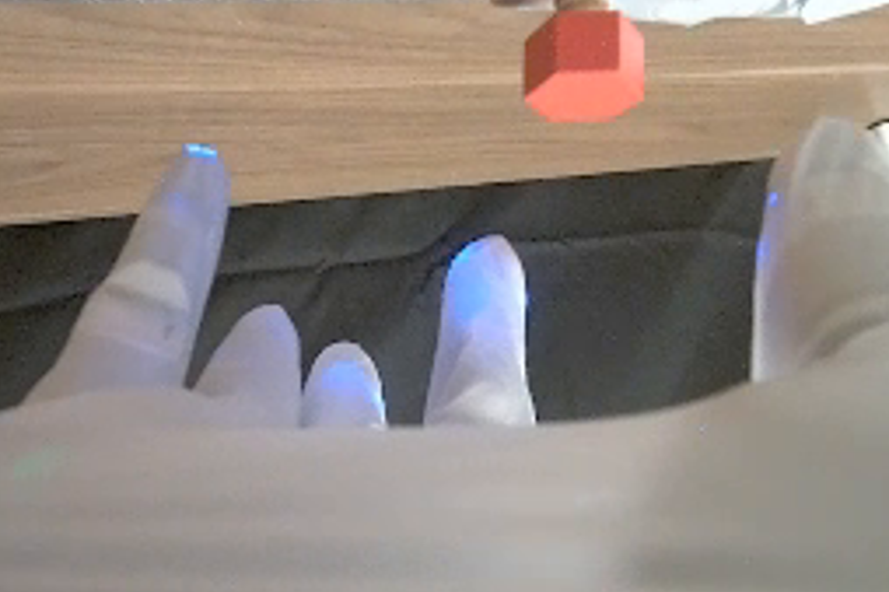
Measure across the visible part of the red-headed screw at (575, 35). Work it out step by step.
Actual span ~ 2.1 cm
Edge pixels: (537, 35), (638, 35)
Span in pixels = 638 - 537 = 101 px
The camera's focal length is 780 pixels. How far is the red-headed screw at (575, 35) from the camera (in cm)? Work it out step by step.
Distance from the camera = focal length * actual span / span in pixels = 780 * 2.1 / 101 = 16.2 cm
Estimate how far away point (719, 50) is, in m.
0.58
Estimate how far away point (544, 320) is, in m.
0.72
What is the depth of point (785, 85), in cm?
67.4
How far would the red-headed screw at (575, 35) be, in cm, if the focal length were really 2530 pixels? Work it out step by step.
Distance from the camera = focal length * actual span / span in pixels = 2530 * 2.1 / 101 = 52.6 cm
